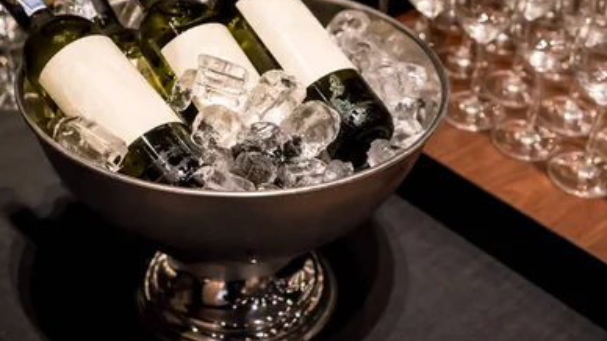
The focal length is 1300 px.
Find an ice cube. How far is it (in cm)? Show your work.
Location: (89, 141)
Opposite edges: (53, 124), (122, 158)
Size in pixels = sqrt((122 - 53)^2 + (158 - 124)^2) = 77 px
Actual size: about 6.3 cm
Distance = focal length * actual size / size in pixels = 1300 * 6.3 / 77 = 106.4 cm
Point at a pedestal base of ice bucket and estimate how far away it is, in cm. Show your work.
Location: (237, 307)
Opposite edges: (141, 308), (334, 304)
Size in pixels = sqrt((334 - 141)^2 + (308 - 304)^2) = 193 px
Actual size: about 17.8 cm
Distance = focal length * actual size / size in pixels = 1300 * 17.8 / 193 = 119.9 cm
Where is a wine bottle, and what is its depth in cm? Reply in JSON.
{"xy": [291, 41], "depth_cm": 113.1}
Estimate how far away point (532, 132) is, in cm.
145.9
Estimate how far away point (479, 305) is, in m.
1.252
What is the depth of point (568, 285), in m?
1.269
